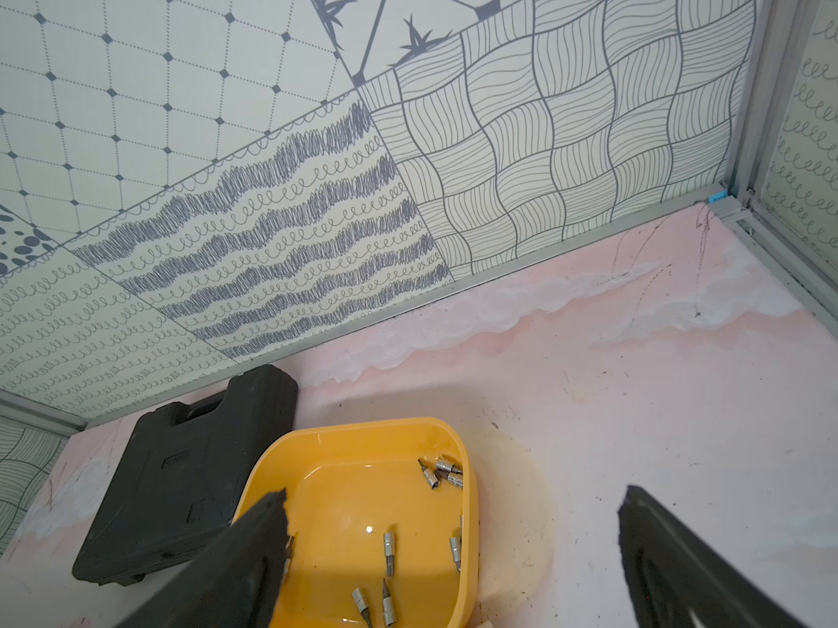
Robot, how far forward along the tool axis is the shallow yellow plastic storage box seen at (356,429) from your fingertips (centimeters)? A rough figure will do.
I'd say 20 cm.

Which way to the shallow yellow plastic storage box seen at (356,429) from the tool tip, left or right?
Hmm, left.

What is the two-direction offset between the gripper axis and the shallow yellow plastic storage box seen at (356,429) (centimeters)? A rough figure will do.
The gripper should go 9 cm left and 17 cm down.

